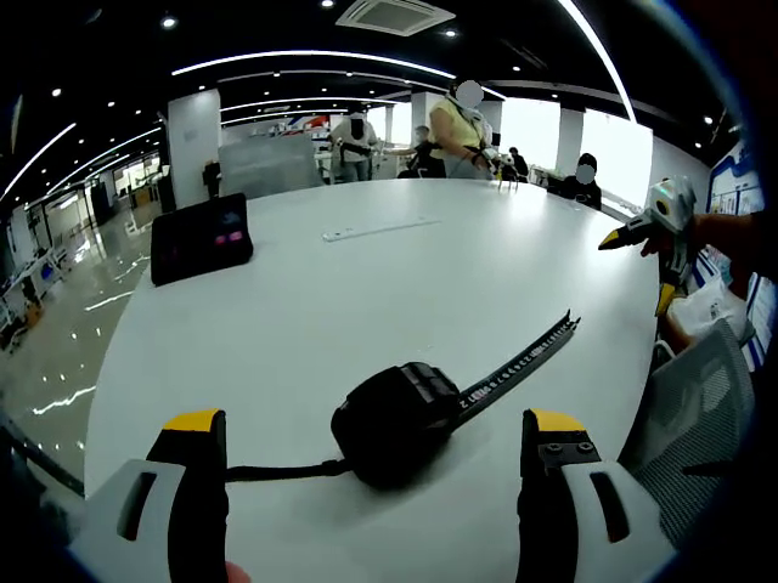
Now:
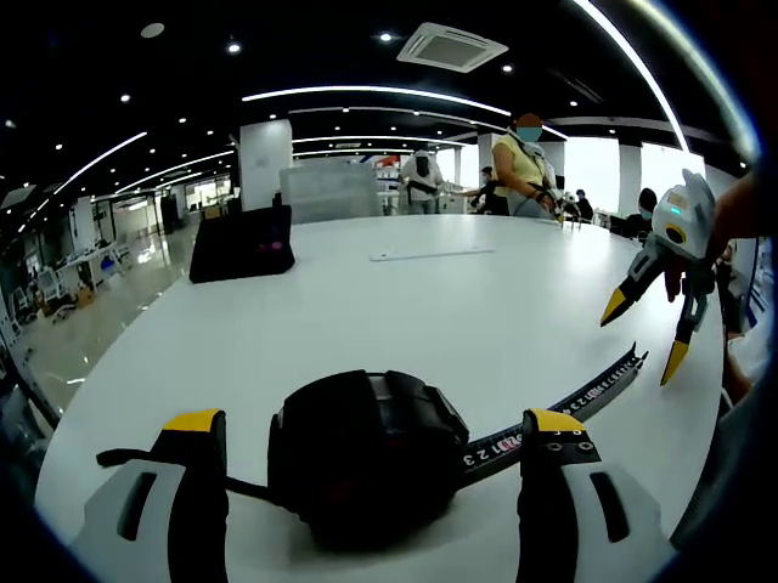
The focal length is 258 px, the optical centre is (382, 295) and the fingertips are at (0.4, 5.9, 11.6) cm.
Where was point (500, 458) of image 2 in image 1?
[476, 405]
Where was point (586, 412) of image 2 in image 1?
[531, 366]
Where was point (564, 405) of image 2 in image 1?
[514, 361]
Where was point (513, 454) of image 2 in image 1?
[485, 401]
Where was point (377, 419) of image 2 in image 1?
[419, 396]
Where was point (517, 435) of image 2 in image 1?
[484, 387]
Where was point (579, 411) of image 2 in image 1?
[526, 366]
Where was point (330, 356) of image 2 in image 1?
[310, 342]
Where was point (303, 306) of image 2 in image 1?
[271, 296]
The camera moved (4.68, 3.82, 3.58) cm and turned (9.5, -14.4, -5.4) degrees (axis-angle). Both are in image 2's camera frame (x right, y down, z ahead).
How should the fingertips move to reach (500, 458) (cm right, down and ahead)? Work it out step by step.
In image 1: (476, 405)
Lens distortion: too large to triangulate
Estimated depth ≈ 12.2 cm
Right of the camera ≈ 7.2 cm
Down from the camera ≈ 9.9 cm
Offset = (right, down, depth) − fingertips = (7.2, 9.9, 12.2) − (0.4, 5.9, 11.6) = (6.8, 4.0, 0.6) cm
Between the fingers? no
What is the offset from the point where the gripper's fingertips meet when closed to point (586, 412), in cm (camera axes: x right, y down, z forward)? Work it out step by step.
In image 1: (531, 366)
Lens distortion: too large to triangulate
Estimated depth ≈ 13.8 cm
Right of the camera ≈ 15.9 cm
Down from the camera ≈ 9.1 cm
Offset = (right, down, depth) − fingertips = (15.9, 9.1, 13.8) − (0.4, 5.9, 11.6) = (15.5, 3.2, 2.2) cm
Between the fingers? no
